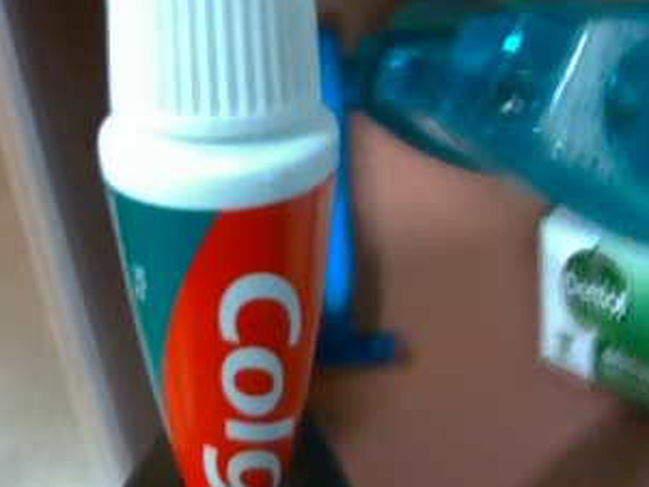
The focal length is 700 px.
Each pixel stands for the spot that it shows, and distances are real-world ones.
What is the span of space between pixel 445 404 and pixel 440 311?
36 mm

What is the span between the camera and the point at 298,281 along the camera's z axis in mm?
62

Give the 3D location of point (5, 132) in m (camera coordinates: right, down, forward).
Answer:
(-0.109, -0.038, 0.225)

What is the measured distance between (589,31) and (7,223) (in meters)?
0.197

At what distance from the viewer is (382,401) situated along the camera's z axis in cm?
26.9

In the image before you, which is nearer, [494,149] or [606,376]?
[494,149]

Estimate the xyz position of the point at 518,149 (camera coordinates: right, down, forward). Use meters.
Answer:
(0.032, -0.016, 0.124)

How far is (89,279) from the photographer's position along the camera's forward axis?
15.8 centimetres

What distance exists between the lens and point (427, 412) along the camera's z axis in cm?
27.3

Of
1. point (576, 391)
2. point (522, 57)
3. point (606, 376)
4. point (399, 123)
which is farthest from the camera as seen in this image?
point (576, 391)

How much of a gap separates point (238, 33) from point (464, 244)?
214mm

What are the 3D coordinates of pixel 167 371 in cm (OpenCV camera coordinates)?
(-1.5, 1.2, 6.5)

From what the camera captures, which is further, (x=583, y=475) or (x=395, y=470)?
(x=395, y=470)

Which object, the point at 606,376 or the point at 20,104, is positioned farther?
the point at 606,376

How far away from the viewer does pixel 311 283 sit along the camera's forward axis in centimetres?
6.4

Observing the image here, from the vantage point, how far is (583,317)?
0.795 feet

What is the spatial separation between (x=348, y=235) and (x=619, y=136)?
144 millimetres

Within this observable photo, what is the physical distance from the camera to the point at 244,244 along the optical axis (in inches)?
2.24

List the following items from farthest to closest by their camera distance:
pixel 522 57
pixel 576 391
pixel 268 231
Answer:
pixel 576 391 > pixel 522 57 > pixel 268 231

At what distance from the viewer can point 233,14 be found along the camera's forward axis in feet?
0.167

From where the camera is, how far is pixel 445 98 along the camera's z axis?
151 millimetres

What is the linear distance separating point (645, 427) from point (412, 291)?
80 millimetres

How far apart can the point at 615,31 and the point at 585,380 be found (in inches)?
6.73
